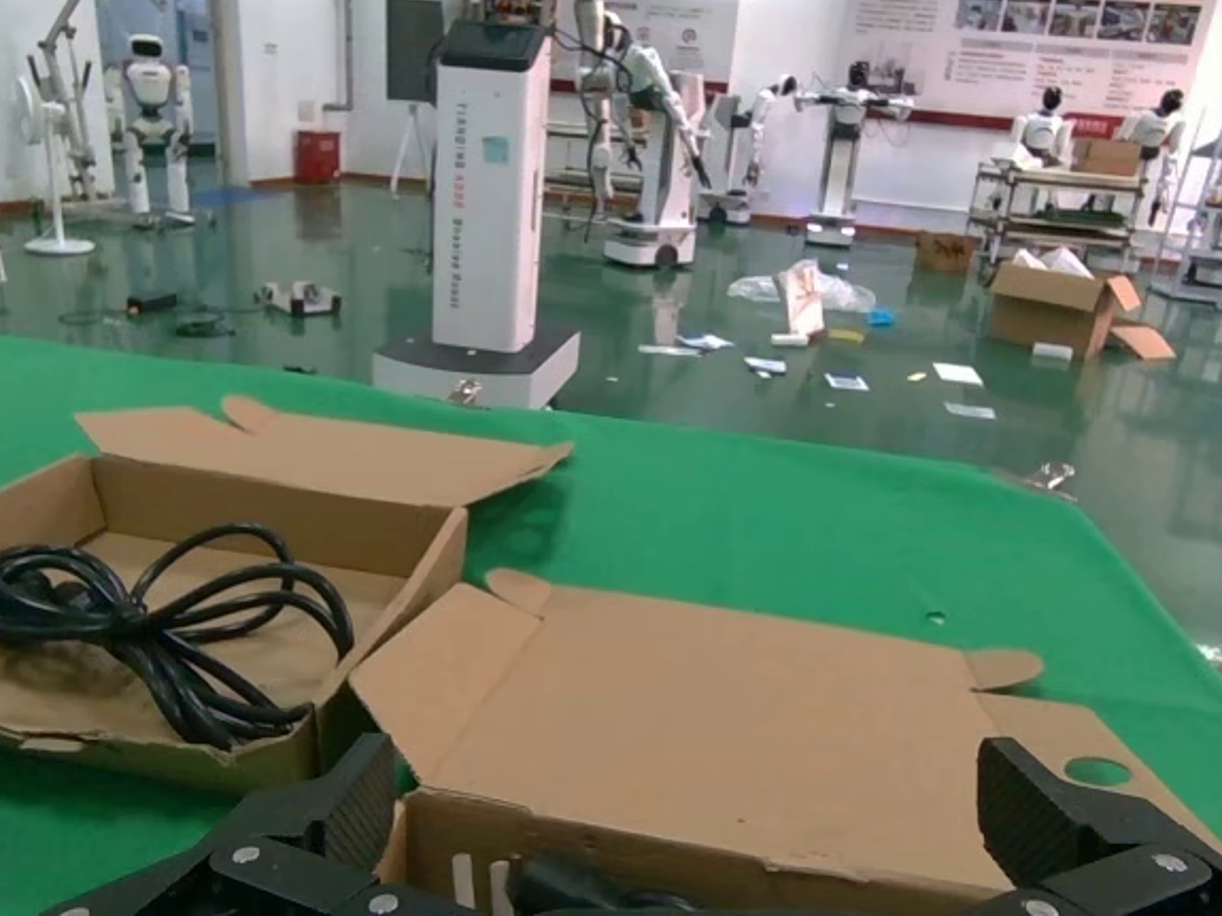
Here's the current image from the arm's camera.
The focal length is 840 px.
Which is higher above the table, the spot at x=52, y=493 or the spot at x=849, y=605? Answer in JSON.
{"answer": "spot at x=52, y=493"}

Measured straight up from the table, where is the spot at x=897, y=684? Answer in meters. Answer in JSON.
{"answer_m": 0.017}

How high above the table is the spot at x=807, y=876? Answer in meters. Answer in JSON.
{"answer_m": 0.054}

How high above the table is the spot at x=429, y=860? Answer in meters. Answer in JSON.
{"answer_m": 0.035}

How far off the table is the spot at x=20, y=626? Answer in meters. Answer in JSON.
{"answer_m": 0.035}

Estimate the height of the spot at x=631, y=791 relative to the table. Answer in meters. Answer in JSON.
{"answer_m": 0.048}

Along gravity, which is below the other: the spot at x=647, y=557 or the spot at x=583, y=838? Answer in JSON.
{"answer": "spot at x=647, y=557"}

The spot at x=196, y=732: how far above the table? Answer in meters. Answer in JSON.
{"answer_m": 0.028}

